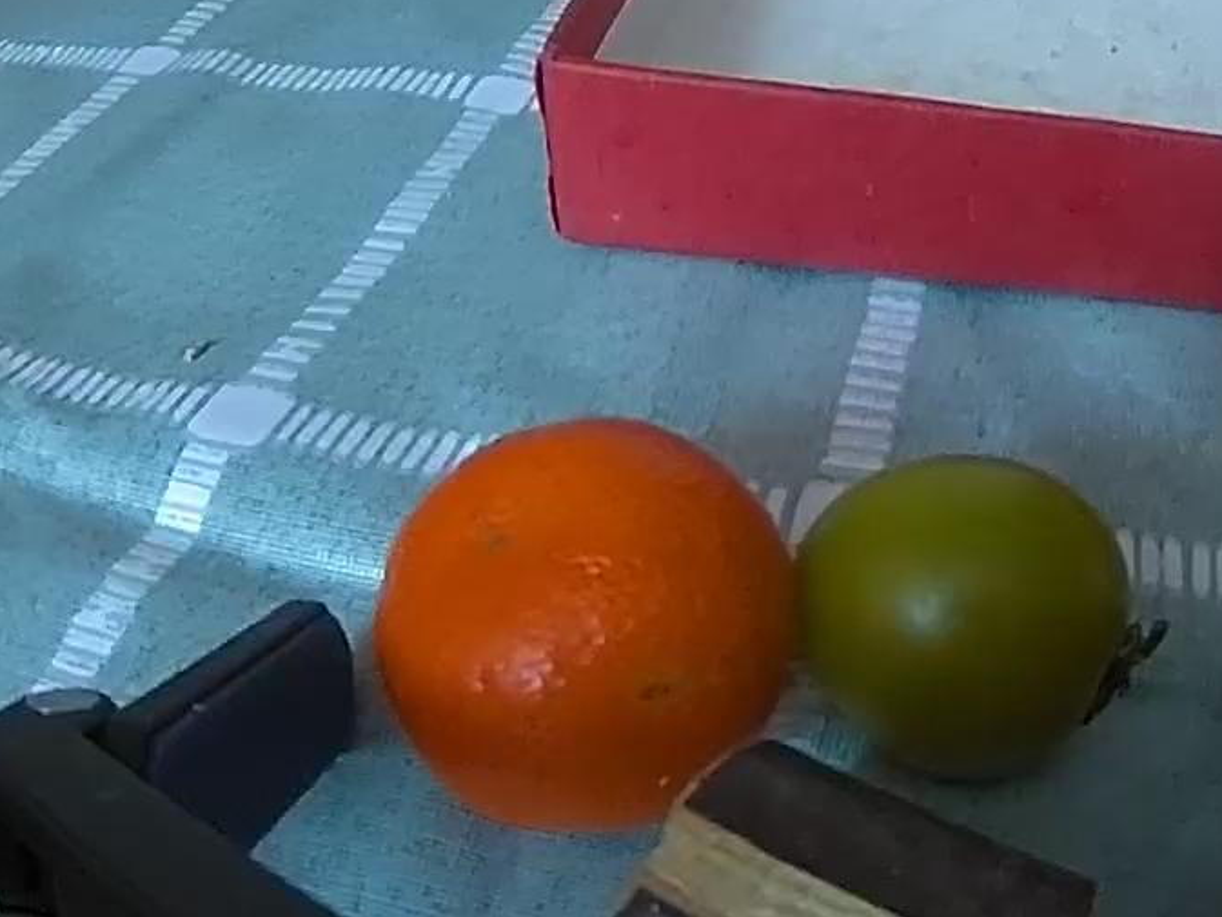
The real-world distance between the green tomato at <961, 611> and the shallow red box at <1202, 211> is approximately 9.2 cm.
Measured across, the green tomato at <961, 611> comes to 3.5 cm.
Weighing the green tomato at <961, 611> against the brown block at <876, 883> for camera distance, the nearer is the brown block.
